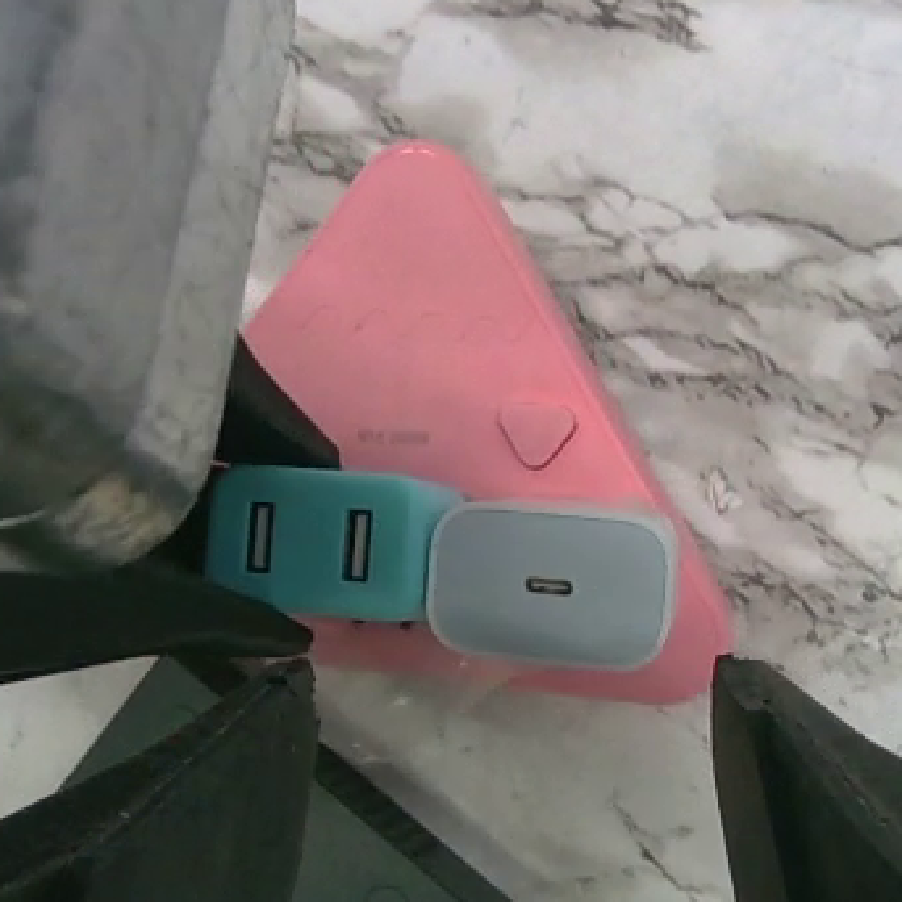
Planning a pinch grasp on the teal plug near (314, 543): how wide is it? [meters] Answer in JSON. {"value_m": 0.025}
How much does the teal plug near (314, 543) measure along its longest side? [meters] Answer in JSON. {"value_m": 0.039}
